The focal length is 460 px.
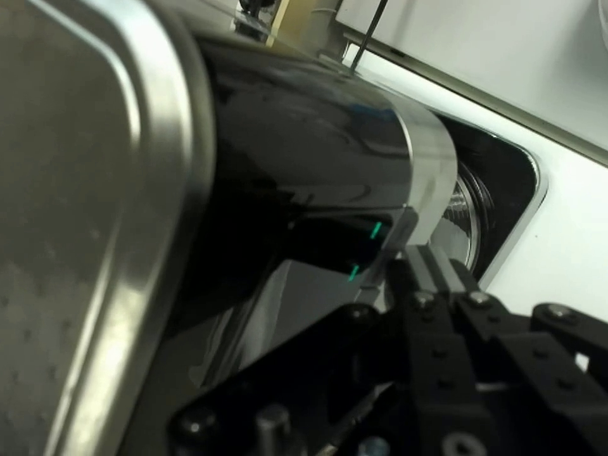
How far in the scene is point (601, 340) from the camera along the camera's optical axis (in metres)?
0.106

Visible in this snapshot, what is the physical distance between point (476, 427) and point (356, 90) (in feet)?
0.317

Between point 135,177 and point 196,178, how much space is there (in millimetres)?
10

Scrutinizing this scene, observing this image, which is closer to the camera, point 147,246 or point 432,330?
point 147,246

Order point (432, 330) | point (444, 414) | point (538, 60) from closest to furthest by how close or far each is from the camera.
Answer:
point (444, 414) < point (432, 330) < point (538, 60)

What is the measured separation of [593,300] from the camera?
0.351 m

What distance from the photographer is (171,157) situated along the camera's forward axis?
81 mm

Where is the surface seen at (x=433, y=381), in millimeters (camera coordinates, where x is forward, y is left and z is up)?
(89, -25, -30)

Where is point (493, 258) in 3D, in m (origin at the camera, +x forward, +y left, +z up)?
(0.349, -0.147, -0.024)

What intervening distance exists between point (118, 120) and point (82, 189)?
16mm

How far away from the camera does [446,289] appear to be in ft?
0.446

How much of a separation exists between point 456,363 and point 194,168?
0.064 m

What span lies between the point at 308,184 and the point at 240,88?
28mm

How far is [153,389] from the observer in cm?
10.3

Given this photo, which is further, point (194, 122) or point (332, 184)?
point (332, 184)

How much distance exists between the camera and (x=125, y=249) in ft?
0.283

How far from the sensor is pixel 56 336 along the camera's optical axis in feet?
0.321

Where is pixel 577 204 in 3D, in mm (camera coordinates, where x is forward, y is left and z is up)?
(356, -218, 19)

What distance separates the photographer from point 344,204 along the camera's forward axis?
0.123 metres

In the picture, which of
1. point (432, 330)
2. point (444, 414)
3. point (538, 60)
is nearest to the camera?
point (444, 414)

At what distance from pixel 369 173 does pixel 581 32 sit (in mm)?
475

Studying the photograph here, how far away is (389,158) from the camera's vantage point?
13.7 cm

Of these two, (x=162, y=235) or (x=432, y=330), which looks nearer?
(x=162, y=235)
